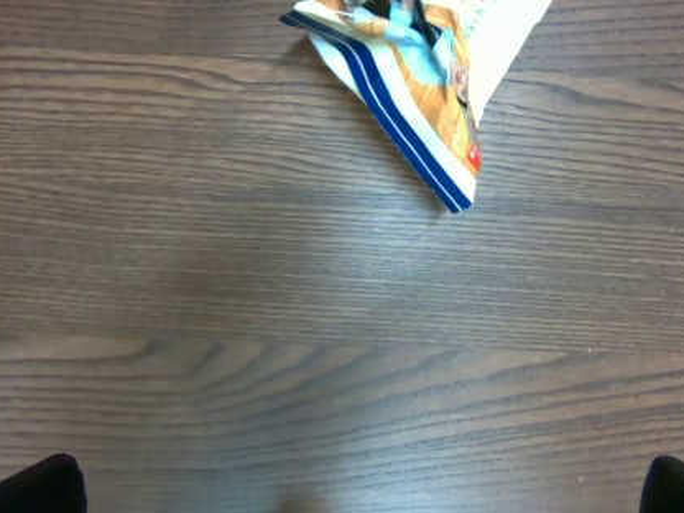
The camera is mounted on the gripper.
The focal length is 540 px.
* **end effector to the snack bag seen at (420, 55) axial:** 19.8 centimetres
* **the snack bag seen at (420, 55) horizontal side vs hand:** Right
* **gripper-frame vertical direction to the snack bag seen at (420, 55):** Up
